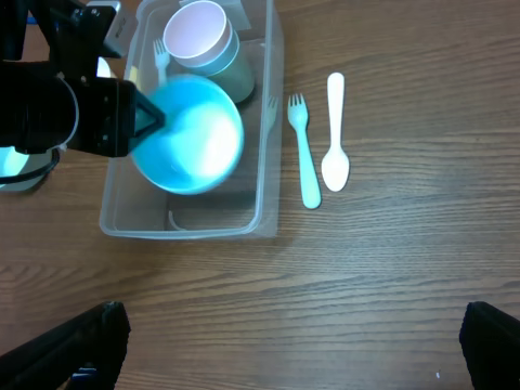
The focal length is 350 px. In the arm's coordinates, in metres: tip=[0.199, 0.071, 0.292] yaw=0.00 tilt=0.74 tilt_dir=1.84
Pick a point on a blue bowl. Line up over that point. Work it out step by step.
Blue bowl: pixel (187, 155)
Going straight down, the gripper lands at: (357, 300)
Gap right in the picture: about -0.178 m
Gap up in the picture: about 0.157 m
Picture right, in the arm's axes = (cos(yaw), sin(yaw)) = (cos(0.00), sin(0.00)) = (1.000, 0.000)
Picture up, in the arm's axes = (-sin(yaw), cos(yaw)) = (0.000, 1.000)
Move = gap right * picture right + gap up * picture up = -0.178 * (1.000, 0.000) + 0.157 * (0.000, 1.000) = (-0.178, 0.157) m
Goal = tip + move = (0.199, 0.071) + (-0.178, 0.157) = (0.021, 0.228) m
Length of the move = sqrt((-0.178)^2 + 0.157^2) = 0.237 m
Lined up to begin with (within 0.02 m)? 0.237 >= 0.02, so no
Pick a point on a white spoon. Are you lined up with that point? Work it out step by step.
White spoon: pixel (334, 163)
Going straight down, the gripper lands at: (357, 300)
Gap right in the picture: about -0.021 m
Gap up in the picture: about 0.160 m
Picture right, in the arm's axes = (cos(yaw), sin(yaw)) = (cos(0.00), sin(0.00)) = (1.000, 0.000)
Picture up, in the arm's axes = (-sin(yaw), cos(yaw)) = (0.000, 1.000)
Move = gap right * picture right + gap up * picture up = -0.021 * (1.000, 0.000) + 0.160 * (0.000, 1.000) = (-0.021, 0.160) m
Goal = tip + move = (0.199, 0.071) + (-0.021, 0.160) = (0.178, 0.231) m
Length of the move = sqrt((-0.021)^2 + 0.160^2) = 0.161 m
Lined up (within 0.02 m)? 0.161 >= 0.02, so no
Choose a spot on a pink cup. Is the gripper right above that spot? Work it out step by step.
Pink cup: pixel (197, 34)
Going straight down, the gripper lands at: (357, 300)
Gap right in the picture: about -0.156 m
Gap up in the picture: about 0.284 m
Picture right, in the arm's axes = (cos(yaw), sin(yaw)) = (cos(0.00), sin(0.00)) = (1.000, 0.000)
Picture up, in the arm's axes = (-sin(yaw), cos(yaw)) = (0.000, 1.000)
Move = gap right * picture right + gap up * picture up = -0.156 * (1.000, 0.000) + 0.284 * (0.000, 1.000) = (-0.156, 0.284) m
Goal = tip + move = (0.199, 0.071) + (-0.156, 0.284) = (0.043, 0.355) m
Length of the move = sqrt((-0.156)^2 + 0.284^2) = 0.324 m
Lined up (within 0.02 m)? 0.324 >= 0.02, so no
